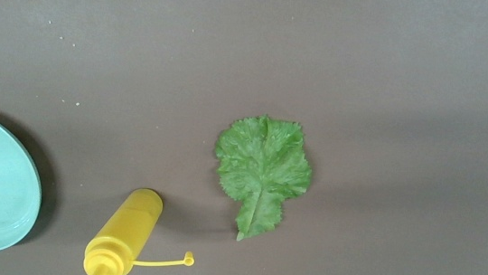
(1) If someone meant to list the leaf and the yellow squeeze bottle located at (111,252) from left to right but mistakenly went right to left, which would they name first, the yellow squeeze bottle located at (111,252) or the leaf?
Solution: the leaf
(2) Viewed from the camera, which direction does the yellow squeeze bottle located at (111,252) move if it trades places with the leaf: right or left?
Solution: right
